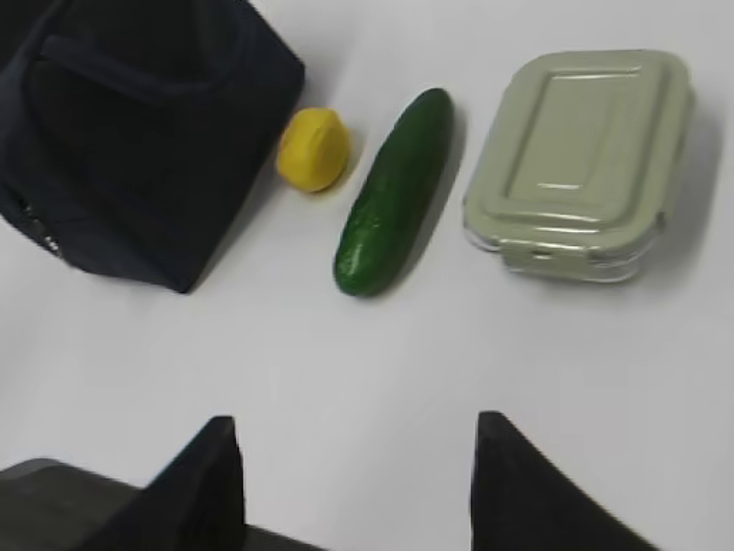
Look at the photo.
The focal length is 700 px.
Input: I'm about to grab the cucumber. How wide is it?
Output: ~4.2 cm
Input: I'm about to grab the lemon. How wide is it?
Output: ~4.9 cm
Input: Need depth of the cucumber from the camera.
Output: ~42.8 cm
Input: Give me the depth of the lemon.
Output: ~48.3 cm
